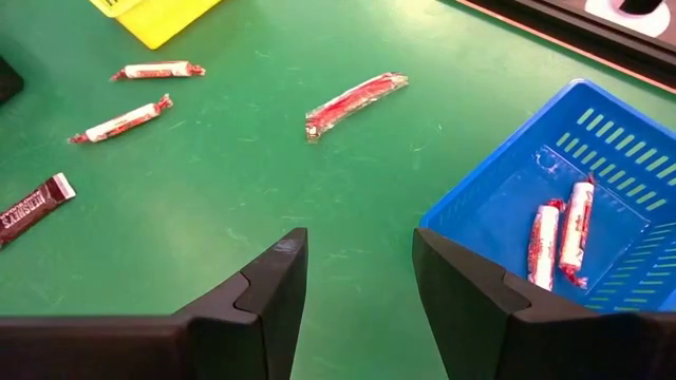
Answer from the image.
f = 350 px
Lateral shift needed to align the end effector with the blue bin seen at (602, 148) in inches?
right by 6.9 inches
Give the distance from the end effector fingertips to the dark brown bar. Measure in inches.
about 12.6 inches
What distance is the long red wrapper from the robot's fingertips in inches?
about 8.3 inches
